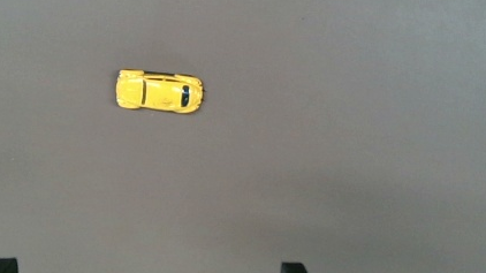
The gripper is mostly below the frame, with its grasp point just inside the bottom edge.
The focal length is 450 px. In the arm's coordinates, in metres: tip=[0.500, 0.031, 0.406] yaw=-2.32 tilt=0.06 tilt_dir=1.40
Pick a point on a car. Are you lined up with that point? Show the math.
Car: at (160, 91)
Where the gripper would land: (186, 110)
Gap right in the image ≈ -0.030 m
Gap up in the image ≈ 0.025 m
Image right, in the arm's axes = (cos(yaw), sin(yaw)) = (cos(-2.32), sin(-2.32)) = (-0.681, -0.732)
Image up, in the arm's axes = (-sin(yaw), cos(yaw)) = (0.732, -0.681)
Move = gap right * image right + gap up * image up = -0.030 * (-0.681, -0.732) + 0.025 * (0.732, -0.681) = (0.039, 0.005) m
New position = tip + move = (0.500, 0.031) + (0.039, 0.005) = (0.539, 0.036) m
Length of the move = sqrt(0.039^2 + 0.005^2) = 0.039 m
Lined up (within 0.02 m)? 0.039 >= 0.02, so no
